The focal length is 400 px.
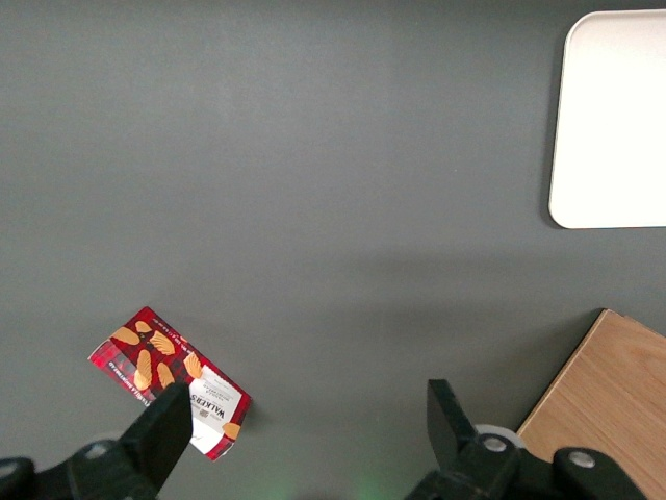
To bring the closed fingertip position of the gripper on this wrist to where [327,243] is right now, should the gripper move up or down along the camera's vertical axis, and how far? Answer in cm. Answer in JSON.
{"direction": "up", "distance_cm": 6.9}

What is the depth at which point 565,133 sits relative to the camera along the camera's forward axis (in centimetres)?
52.0

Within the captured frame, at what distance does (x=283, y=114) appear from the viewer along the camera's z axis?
1.701 ft

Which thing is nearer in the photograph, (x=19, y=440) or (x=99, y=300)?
(x=99, y=300)

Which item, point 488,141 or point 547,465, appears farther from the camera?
point 488,141

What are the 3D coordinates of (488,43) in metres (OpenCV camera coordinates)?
(0.189, -0.263, 0.497)

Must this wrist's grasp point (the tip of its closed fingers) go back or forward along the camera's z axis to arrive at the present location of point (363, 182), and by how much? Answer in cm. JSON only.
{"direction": "forward", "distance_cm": 37.7}

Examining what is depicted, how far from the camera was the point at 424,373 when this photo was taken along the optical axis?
612mm

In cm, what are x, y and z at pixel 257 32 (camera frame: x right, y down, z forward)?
(-9.7, -27.4, 49.5)

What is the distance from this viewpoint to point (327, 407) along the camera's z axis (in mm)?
628

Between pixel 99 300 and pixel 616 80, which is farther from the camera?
pixel 99 300

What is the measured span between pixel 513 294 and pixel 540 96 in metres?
0.267

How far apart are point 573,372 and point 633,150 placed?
314 mm

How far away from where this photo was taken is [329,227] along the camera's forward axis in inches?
21.88

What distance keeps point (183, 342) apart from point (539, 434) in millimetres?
539

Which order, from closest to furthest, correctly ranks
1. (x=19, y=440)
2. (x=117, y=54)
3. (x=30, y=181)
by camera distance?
(x=117, y=54) < (x=30, y=181) < (x=19, y=440)

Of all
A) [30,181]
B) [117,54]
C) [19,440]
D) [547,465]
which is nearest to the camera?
[547,465]

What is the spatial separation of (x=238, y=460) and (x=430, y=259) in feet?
1.469

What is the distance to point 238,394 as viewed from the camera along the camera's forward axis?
61.0cm

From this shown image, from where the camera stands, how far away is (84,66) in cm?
50.5

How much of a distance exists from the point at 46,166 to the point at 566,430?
788 millimetres

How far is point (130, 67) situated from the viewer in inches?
19.89

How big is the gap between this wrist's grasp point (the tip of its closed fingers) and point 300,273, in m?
0.412

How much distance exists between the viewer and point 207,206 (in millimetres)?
550

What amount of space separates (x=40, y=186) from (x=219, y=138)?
0.840 feet

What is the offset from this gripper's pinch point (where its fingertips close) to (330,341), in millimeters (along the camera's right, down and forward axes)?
(4, 75, 436)

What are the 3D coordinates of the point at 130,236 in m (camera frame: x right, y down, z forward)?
(-0.287, -0.026, 0.561)
